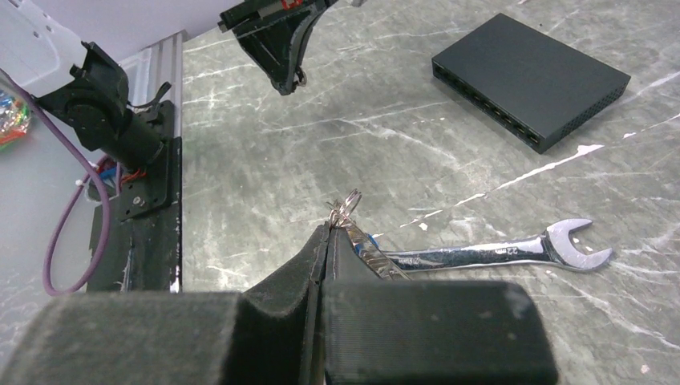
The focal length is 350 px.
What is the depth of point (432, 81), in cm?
40.8
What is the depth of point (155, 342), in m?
0.031
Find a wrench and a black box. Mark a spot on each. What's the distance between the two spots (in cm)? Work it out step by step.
Wrench: pixel (548, 249), depth ≈ 27.5 cm
Black box: pixel (541, 87), depth ≈ 33.1 cm
Difference in the image plane ≈ 14.7 cm
Depth difference = 33.1 - 27.5 = 5.6 cm
Distance = √(difference in the image plane² + depth difference²) = √(14.7² + 5.6²) = 15.7 cm
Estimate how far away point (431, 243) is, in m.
0.311
